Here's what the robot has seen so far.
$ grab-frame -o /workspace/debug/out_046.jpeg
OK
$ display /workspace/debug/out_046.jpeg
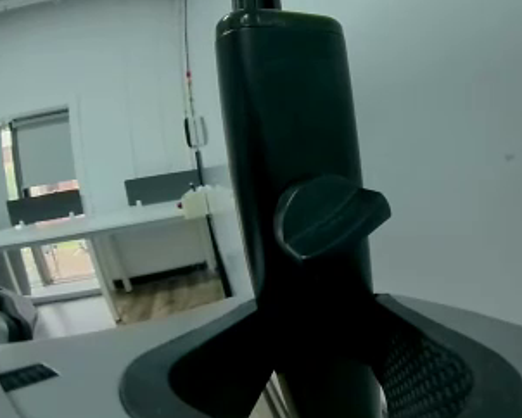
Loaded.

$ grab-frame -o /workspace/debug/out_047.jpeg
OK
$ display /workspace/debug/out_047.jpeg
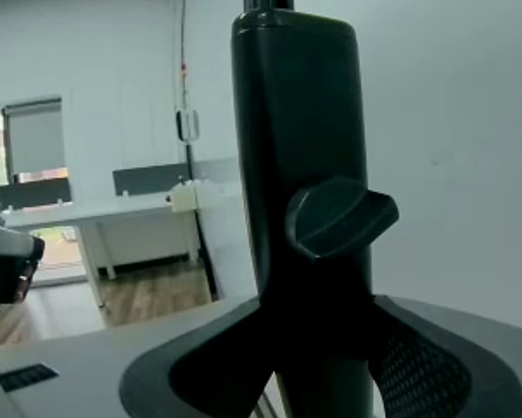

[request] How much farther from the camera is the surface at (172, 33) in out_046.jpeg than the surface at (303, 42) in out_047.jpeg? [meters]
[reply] 2.05
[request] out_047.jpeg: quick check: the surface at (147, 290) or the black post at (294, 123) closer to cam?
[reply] black post at (294, 123)
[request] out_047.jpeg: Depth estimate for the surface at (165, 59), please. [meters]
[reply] 2.24
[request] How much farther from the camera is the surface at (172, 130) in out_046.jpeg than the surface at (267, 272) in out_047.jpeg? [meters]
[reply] 2.24
